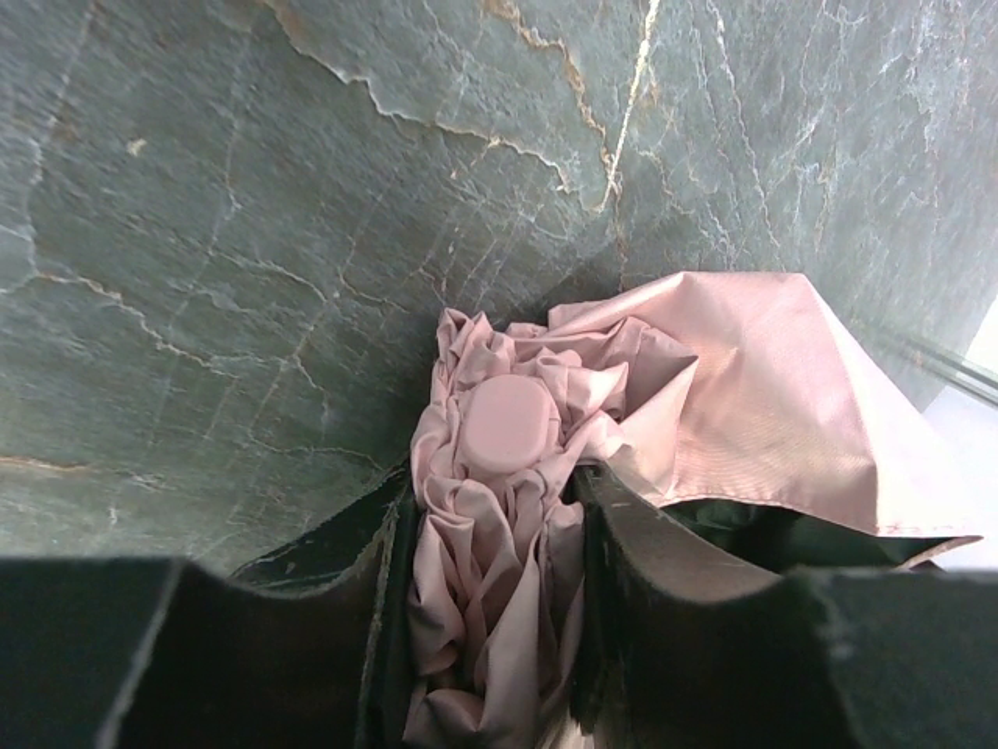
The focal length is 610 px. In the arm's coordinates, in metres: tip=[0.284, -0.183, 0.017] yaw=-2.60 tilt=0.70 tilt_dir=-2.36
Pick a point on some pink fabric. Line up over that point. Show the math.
Pink fabric: pixel (708, 383)
Going straight down, the gripper lands at: (468, 427)
Offset right in the image ≈ 0.036 m
Offset up in the image ≈ 0.024 m
Image right, in the arm's axes = (cos(yaw), sin(yaw)) = (cos(-2.60), sin(-2.60)) = (-0.857, -0.516)
Image up, in the arm's axes = (-sin(yaw), cos(yaw)) = (0.516, -0.857)
Move = offset right × image right + offset up × image up = 0.036 × (-0.857, -0.516) + 0.024 × (0.516, -0.857) = (-0.018, -0.039) m
Goal = tip + move = (0.284, -0.183) + (-0.018, -0.039) = (0.266, -0.222) m
Length of the move = √((-0.018)² + (-0.039)²) = 0.043 m
Lined up before moving (within 0.02 m)? 0.043 ≥ 0.02, so no
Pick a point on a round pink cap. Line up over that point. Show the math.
Round pink cap: pixel (504, 429)
Going straight down, the gripper lands at: (468, 427)
Offset right in the image ≈ -0.014 m, after correcting for the viewing angle (in raw pixels, the point is right of the landing spot)
Offset up in the image ≈ 0.034 m
Image right, in the arm's axes = (cos(yaw), sin(yaw)) = (cos(-2.60), sin(-2.60)) = (-0.857, -0.516)
Image up, in the arm's axes = (-sin(yaw), cos(yaw)) = (0.516, -0.857)
Move = offset right × image right + offset up × image up = -0.014 × (-0.857, -0.516) + 0.034 × (0.516, -0.857) = (0.030, -0.022) m
Goal = tip + move = (0.284, -0.183) + (0.030, -0.022) = (0.314, -0.205) m
Length of the move = √(0.030² + (-0.022)²) = 0.037 m
Lined up before moving (within 0.02 m)? 0.037 ≥ 0.02, so no
